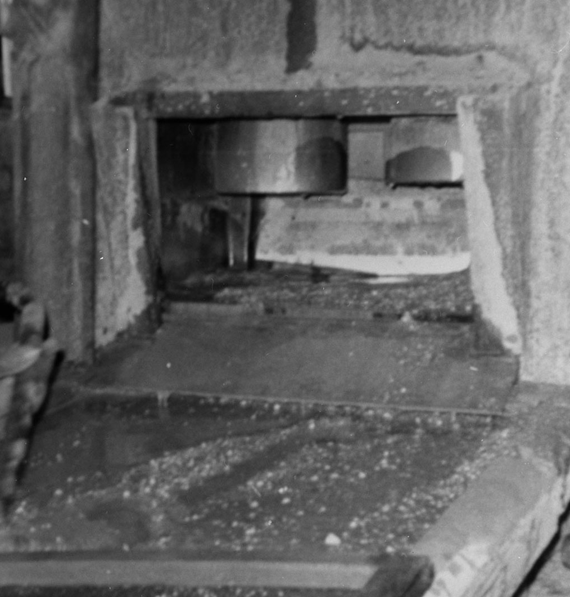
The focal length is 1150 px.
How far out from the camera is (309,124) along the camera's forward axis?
3429mm

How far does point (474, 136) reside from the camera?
9.05ft

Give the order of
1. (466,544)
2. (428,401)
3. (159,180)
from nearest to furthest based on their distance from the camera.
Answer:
(466,544) < (428,401) < (159,180)

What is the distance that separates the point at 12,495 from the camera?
2171 mm

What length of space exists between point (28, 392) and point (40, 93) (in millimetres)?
1091

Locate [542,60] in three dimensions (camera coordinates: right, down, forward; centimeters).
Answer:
(61, -56, 273)

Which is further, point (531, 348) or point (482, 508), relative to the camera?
point (531, 348)

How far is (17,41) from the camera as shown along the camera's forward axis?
121 inches

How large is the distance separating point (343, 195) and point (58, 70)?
1150 millimetres

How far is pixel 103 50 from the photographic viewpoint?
309cm

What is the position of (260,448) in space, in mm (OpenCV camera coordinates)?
(-52, 317, 2461)

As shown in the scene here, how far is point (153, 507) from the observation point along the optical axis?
6.92ft

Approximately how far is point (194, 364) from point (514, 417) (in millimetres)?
838

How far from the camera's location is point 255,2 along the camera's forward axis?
293cm

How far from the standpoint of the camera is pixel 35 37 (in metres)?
3.03

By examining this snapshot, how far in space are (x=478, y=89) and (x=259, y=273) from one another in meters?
1.13

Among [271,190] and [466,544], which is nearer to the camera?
[466,544]

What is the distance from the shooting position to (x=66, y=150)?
307cm

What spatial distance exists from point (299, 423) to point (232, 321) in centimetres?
54

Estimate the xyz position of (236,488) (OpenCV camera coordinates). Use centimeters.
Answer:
(-9, 36, 221)

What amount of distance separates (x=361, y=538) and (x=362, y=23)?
143cm

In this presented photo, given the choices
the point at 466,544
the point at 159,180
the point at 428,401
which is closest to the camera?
the point at 466,544

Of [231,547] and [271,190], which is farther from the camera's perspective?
[271,190]
